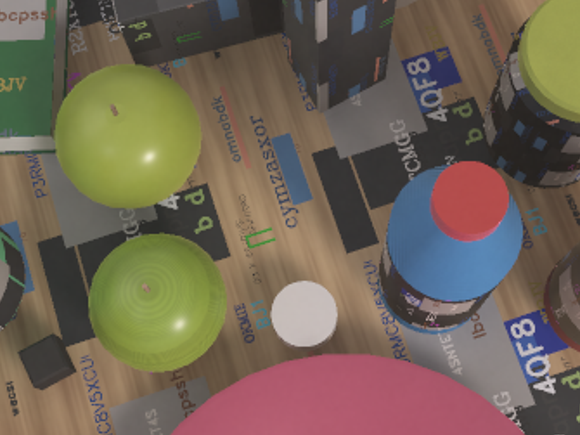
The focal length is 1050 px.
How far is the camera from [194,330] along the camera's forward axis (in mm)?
523

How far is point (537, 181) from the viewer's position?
0.573 metres

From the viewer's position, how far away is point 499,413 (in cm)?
53.8

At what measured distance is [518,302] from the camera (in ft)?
1.885

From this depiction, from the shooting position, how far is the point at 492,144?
1.894 feet

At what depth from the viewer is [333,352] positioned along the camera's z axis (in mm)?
571

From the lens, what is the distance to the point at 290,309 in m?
0.561
